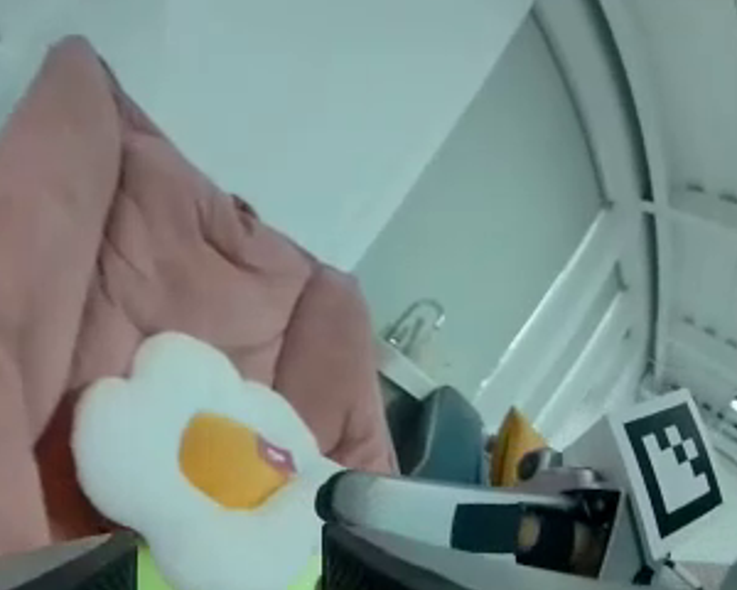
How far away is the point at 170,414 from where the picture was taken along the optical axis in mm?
305

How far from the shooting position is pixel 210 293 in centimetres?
42.7

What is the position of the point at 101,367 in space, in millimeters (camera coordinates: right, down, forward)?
(-253, 67, 290)

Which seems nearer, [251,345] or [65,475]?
[65,475]

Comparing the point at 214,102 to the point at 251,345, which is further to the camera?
the point at 214,102

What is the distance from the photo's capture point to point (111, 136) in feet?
0.959

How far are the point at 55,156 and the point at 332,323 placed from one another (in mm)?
483

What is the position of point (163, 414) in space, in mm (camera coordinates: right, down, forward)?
(-186, 111, 297)

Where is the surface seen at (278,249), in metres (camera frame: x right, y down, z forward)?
(-0.129, -0.070, 0.546)

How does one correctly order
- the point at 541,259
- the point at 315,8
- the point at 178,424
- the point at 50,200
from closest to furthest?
the point at 50,200 < the point at 178,424 < the point at 315,8 < the point at 541,259

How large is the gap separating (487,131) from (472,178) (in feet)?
0.667

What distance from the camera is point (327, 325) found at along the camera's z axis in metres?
0.626

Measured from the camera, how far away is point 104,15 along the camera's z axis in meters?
0.580

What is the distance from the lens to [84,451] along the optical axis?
216mm

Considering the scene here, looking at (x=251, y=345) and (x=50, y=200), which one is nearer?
(x=50, y=200)

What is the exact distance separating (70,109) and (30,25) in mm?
620

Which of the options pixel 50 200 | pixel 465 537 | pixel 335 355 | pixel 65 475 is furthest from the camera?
pixel 335 355

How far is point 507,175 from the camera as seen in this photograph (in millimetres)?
1733

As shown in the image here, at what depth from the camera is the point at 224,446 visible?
0.329 m

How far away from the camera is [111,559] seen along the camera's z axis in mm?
66

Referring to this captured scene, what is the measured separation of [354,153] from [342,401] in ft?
2.530

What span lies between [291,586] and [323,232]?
3.103 feet

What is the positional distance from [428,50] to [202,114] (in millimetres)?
756
